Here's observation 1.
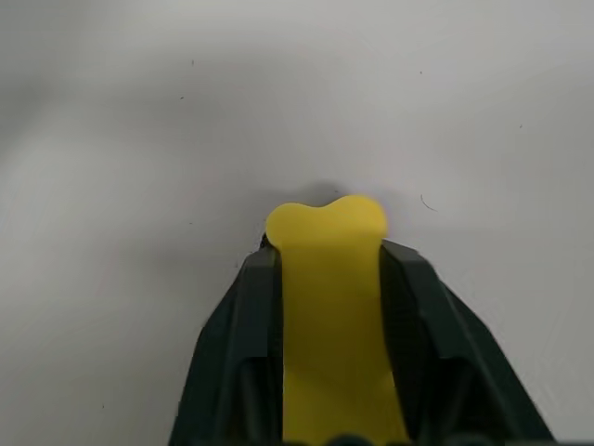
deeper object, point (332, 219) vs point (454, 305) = Point (332, 219)
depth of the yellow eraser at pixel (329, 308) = 8.8 cm
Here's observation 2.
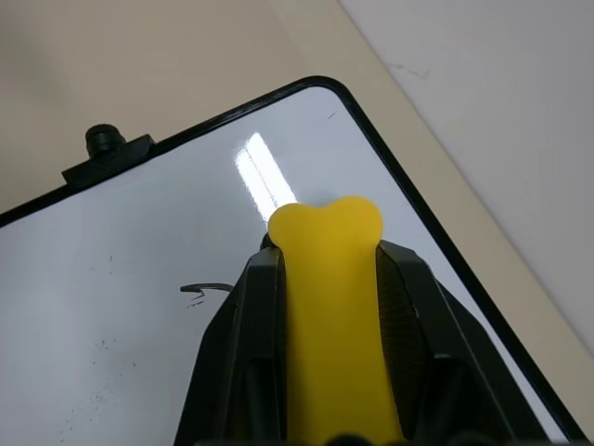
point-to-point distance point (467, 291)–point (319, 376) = 5.6 cm
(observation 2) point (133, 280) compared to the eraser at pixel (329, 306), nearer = The eraser at pixel (329, 306)
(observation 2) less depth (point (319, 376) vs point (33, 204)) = Point (319, 376)
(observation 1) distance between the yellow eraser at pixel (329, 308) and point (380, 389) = 2.1 cm
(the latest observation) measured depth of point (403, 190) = 12.3 cm
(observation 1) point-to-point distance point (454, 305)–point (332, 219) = 3.5 cm
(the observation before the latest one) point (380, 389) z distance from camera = 8.2 cm
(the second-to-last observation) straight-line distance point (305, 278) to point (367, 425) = 3.4 cm
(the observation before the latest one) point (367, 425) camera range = 7.8 cm
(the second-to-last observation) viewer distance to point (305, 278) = 8.9 cm
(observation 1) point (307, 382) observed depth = 8.4 cm
